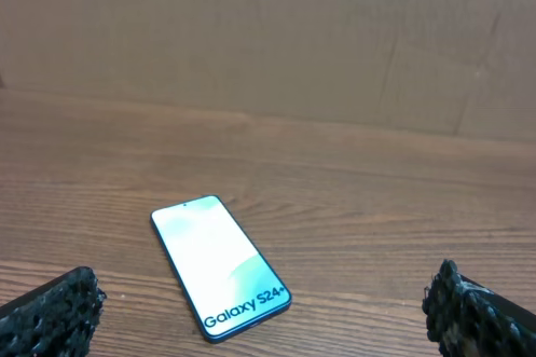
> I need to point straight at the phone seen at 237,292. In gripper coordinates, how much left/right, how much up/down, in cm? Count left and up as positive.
(2.6, -14.6)
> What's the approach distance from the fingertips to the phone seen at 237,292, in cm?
13.7
